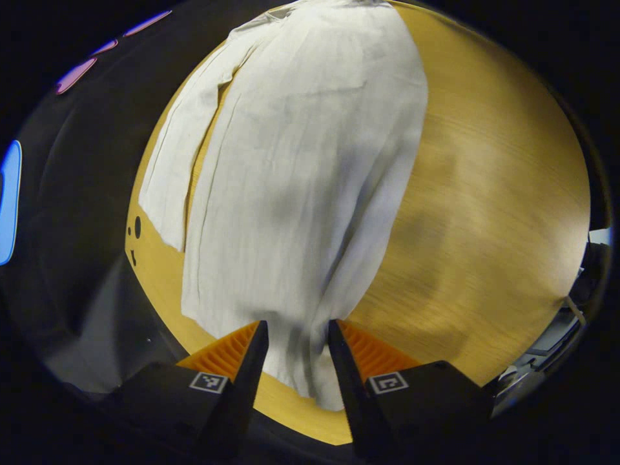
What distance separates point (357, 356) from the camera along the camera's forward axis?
90 mm

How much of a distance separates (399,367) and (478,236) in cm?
9.3

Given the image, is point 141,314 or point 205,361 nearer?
point 205,361

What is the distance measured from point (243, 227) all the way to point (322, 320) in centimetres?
10.5

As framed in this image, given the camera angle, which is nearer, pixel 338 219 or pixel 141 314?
pixel 338 219

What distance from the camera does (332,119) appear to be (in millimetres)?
135

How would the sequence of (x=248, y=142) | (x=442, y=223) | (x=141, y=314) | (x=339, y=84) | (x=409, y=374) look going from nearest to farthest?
(x=409, y=374) < (x=442, y=223) < (x=339, y=84) < (x=248, y=142) < (x=141, y=314)

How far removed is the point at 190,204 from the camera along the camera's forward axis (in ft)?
0.674

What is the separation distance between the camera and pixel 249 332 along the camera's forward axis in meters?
0.116

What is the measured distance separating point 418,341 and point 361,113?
183 millimetres

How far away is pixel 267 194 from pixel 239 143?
0.072 metres

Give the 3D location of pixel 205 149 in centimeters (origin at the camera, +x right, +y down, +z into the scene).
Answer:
(-12.2, -11.2, 20.2)

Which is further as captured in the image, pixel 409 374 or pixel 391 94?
pixel 391 94

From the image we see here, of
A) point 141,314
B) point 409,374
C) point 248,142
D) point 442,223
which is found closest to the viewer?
point 409,374

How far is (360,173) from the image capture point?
0.412 feet

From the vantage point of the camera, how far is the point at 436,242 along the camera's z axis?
104 mm

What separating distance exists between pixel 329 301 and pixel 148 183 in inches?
14.09

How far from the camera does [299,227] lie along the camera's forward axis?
0.479 ft

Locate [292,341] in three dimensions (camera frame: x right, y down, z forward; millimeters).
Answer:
(-13, 98, 142)

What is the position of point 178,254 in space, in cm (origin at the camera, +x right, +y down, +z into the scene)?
(-16.1, 3.0, 21.5)

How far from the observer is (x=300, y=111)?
145mm

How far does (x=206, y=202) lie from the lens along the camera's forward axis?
0.187 metres

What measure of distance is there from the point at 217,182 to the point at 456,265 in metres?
0.211
